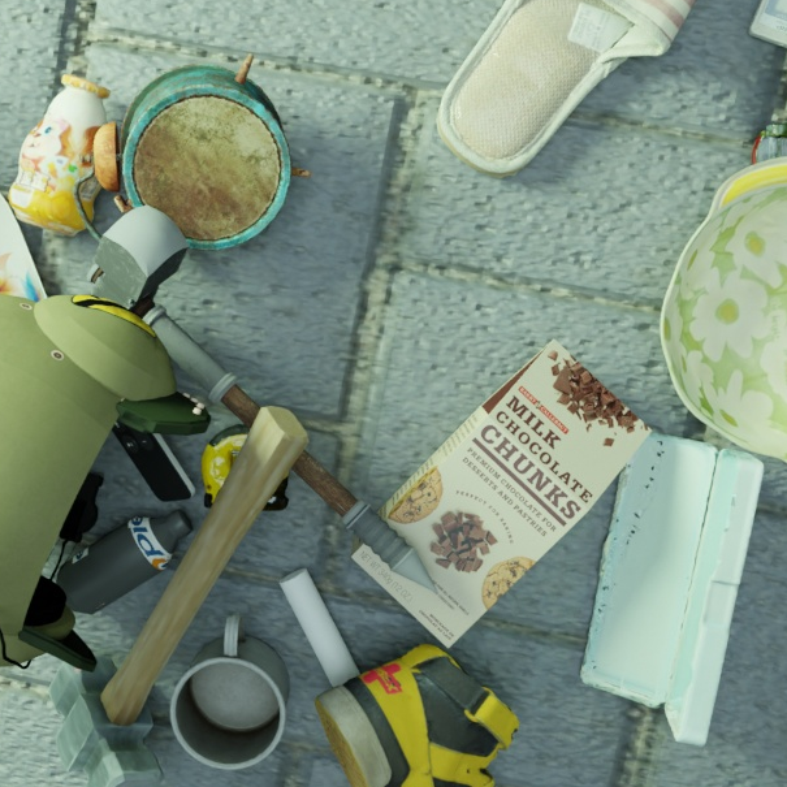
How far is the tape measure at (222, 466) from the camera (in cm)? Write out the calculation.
Edge pixels: (201, 477), (288, 477)
Physical size ≈ 6.5 cm
Size in the image = 288 − 201 = 87 px
Focal length ≈ 1190 px
Distance = focal length × physical size ÷ size in the image = 1190 × 6.5 ÷ 87 = 88.9 cm
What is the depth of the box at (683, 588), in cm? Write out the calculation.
Edge pixels: (736, 449), (674, 738)
Physical size ≈ 20.6 cm
Size in the image = √((736 − 674)² + (738 − 449)²) = 296 px
Distance = focal length × physical size ÷ size in the image = 1190 × 20.6 ÷ 296 = 82.8 cm
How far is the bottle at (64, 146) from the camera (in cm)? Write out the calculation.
Edge pixels: (86, 78), (44, 230)
Physical size ≈ 11.3 cm
Size in the image = √((86 − 44)² + (230 − 78)²) = 158 px
Distance = focal length × physical size ÷ size in the image = 1190 × 11.3 ÷ 158 = 85.1 cm
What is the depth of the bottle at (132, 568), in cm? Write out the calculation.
Edge pixels: (66, 596), (190, 519)
Physical size ≈ 11.0 cm
Size in the image = √((190 − 66)² + (596 − 519)²) = 146 px
Distance = focal length × physical size ÷ size in the image = 1190 × 11.0 ÷ 146 = 89.7 cm
